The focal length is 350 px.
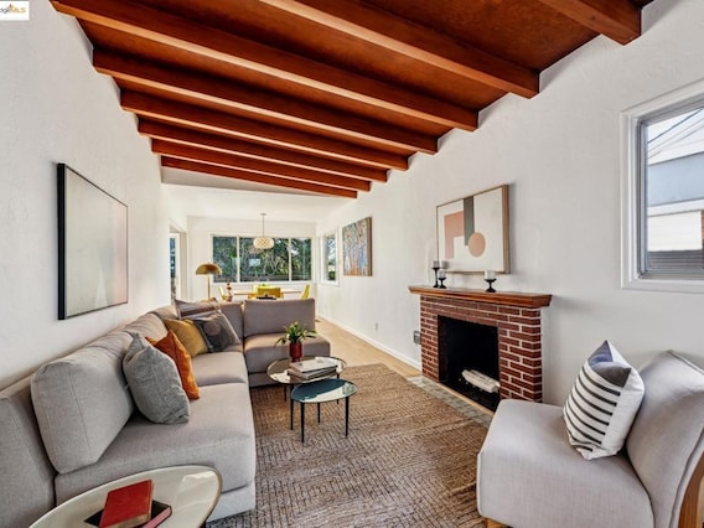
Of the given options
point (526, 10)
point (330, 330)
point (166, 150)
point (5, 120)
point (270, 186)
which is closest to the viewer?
point (5, 120)

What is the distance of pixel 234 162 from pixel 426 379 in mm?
3444

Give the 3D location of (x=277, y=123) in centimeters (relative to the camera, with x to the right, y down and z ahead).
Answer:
(-73, -138, 343)

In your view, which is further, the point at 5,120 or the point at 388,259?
the point at 388,259

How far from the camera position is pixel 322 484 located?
75.6 inches

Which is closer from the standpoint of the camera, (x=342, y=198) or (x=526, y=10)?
(x=526, y=10)

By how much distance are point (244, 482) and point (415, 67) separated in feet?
8.95

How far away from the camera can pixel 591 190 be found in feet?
6.87

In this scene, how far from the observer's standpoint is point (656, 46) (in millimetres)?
1762

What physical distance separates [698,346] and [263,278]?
8452 millimetres

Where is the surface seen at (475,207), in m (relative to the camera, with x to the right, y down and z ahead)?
(1.11, -0.50, 3.05)

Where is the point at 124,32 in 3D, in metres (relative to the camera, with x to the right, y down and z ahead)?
(-1.43, -1.46, 2.24)

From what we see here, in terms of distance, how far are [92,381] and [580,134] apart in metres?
2.95

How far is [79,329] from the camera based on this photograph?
2099 millimetres

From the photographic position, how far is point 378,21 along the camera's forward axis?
189 centimetres

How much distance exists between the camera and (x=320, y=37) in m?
2.17

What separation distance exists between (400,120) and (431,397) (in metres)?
2.60

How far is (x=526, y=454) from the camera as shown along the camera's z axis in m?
1.45

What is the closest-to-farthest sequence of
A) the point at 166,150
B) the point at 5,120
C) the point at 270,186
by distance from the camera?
1. the point at 5,120
2. the point at 166,150
3. the point at 270,186

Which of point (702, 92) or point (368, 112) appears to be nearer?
point (702, 92)

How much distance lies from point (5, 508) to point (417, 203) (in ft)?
12.4

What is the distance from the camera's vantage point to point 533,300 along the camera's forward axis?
2.34 metres

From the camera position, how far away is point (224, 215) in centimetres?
818
